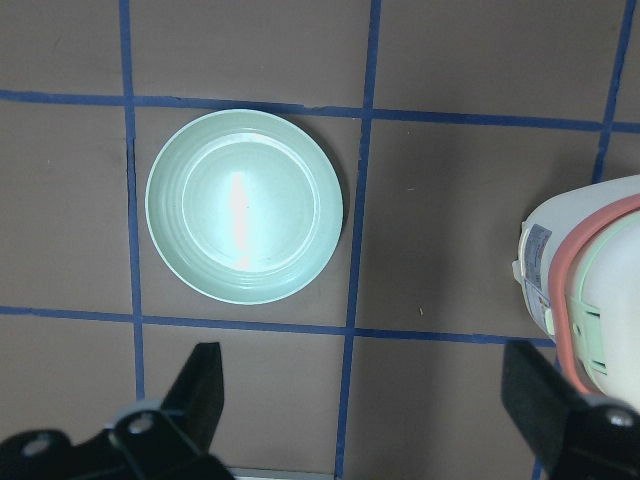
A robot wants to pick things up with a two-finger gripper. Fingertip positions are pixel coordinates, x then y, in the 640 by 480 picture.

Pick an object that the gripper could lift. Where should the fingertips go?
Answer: [[191, 111], [212, 149]]

